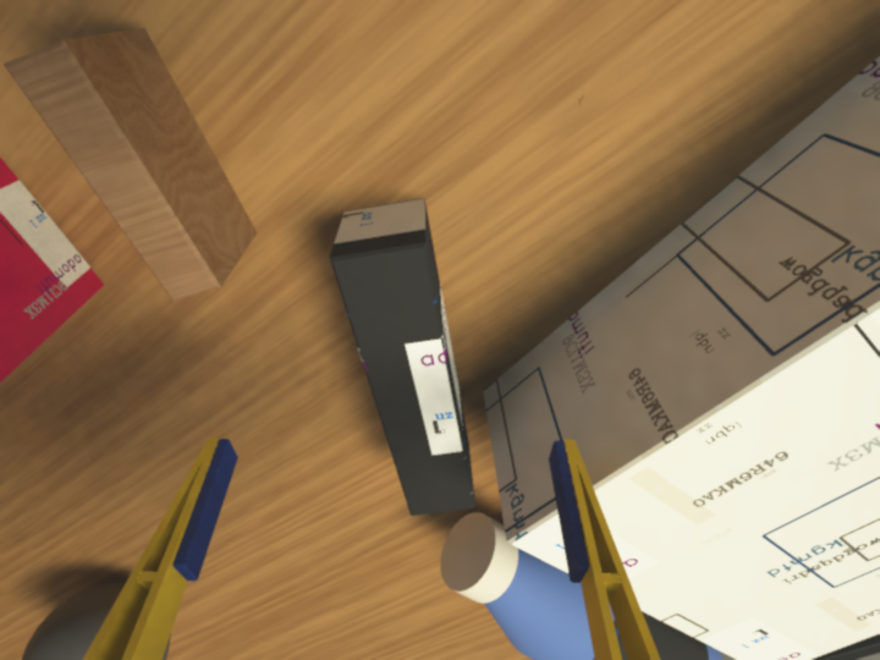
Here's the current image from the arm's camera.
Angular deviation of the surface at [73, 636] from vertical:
12 degrees
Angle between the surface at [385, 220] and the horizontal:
90 degrees
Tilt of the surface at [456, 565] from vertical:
0 degrees
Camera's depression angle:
55 degrees
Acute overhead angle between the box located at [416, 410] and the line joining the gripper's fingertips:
81 degrees
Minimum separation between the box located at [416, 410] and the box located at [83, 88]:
3 cm
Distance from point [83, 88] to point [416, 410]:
10 cm
